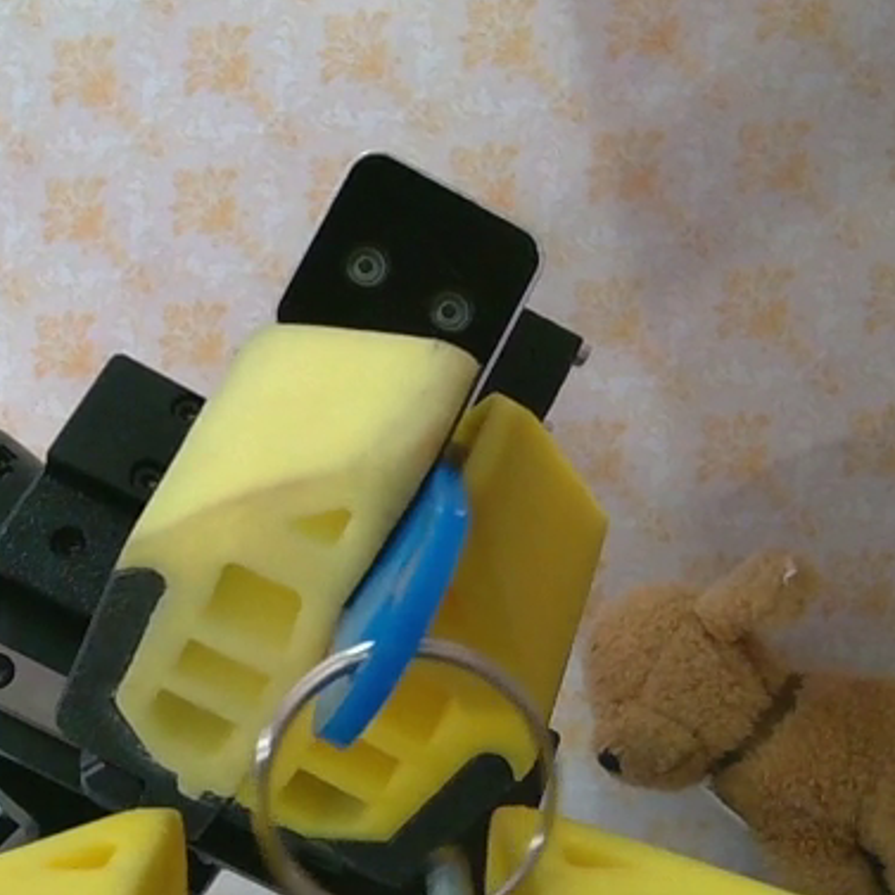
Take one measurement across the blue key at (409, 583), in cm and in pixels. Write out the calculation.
True size ≈ 2.2 cm
Edge pixels: (317, 735), (464, 494)
Size in the image = √((464 - 317)² + (735 - 494)²) = 282 px
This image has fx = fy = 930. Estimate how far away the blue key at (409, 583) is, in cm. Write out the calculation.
Distance from the camera = focal length × true size / size in the image = 930 × 2.2 / 282 = 7.3 cm
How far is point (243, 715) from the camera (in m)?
0.109
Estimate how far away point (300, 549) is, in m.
0.090
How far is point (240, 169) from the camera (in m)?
0.637
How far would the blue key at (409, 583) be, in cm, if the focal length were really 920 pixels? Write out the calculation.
Distance from the camera = focal length × true size / size in the image = 920 × 2.2 / 282 = 7.2 cm
